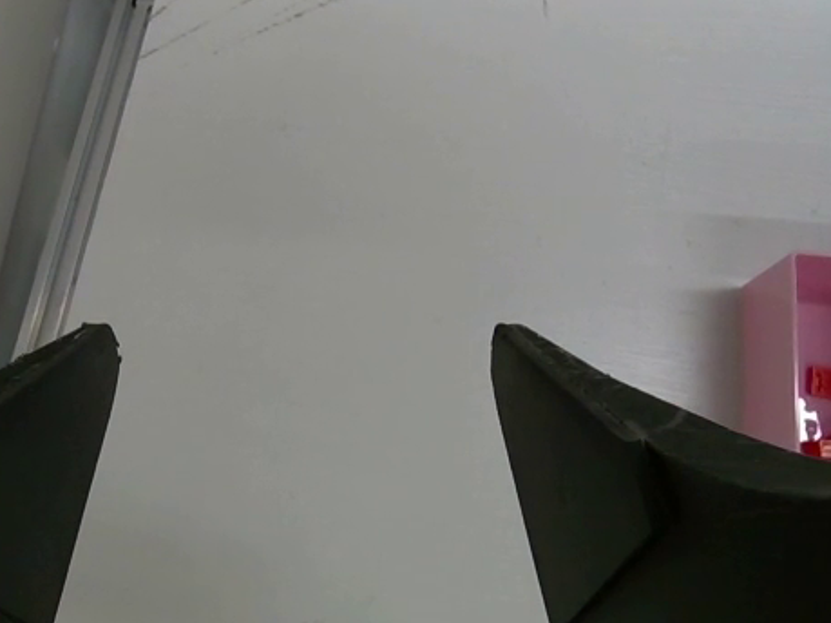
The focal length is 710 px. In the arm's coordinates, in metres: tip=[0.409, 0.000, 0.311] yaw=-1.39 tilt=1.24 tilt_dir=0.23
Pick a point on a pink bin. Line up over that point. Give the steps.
Pink bin: at (821, 316)
Spot straight below the gripper: (394, 456)
Offset right in the picture ≈ 0.251 m
Offset up in the picture ≈ 0.072 m
Picture right, in the arm's axes = (cos(yaw), sin(yaw)) = (cos(-1.39), sin(-1.39)) = (0.180, -0.984)
Picture up, in the arm's axes = (-sin(yaw), cos(yaw)) = (0.984, 0.180)
Move = offset right * picture right + offset up * picture up = 0.251 * (0.180, -0.984) + 0.072 * (0.984, 0.180) = (0.116, -0.234) m
Goal = tip + move = (0.409, 0.000) + (0.116, -0.234) = (0.525, -0.234) m
Distance to move = sqrt(0.116^2 + (-0.234)^2) = 0.261 m
Lined up before moving (within 0.02 m)? 0.261 >= 0.02, so no
